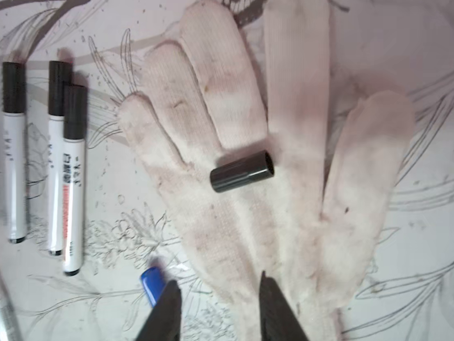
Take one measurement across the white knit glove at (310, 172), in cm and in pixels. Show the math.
Physical span ≈ 14.2 cm
Opposite edges: (181, 239), (412, 121)
Span in the image = √((412 − 181)² + (239 − 121)²) = 259 px
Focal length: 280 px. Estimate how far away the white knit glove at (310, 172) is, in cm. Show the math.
Distance = focal length × physical span / span in the image = 280 × 14.2 / 259 = 15.4 cm
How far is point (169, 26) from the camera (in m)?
0.16
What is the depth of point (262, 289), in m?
0.09
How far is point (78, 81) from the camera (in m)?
0.19
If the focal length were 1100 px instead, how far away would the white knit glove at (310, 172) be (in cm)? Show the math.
Distance = focal length × physical span / span in the image = 1100 × 14.2 / 259 = 60.3 cm
